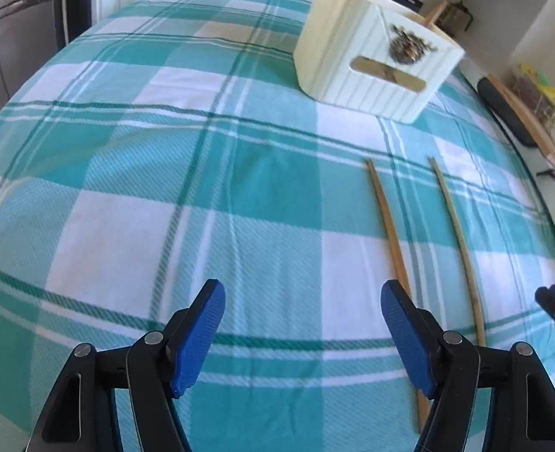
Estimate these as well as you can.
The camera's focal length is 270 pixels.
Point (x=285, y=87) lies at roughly 261mm from the camera.
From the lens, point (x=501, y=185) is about 301mm away.
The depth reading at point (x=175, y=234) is 157mm.
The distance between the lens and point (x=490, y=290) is 196mm.
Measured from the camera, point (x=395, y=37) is 187mm away.
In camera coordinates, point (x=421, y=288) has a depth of 178mm.
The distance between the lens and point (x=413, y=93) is 247mm.
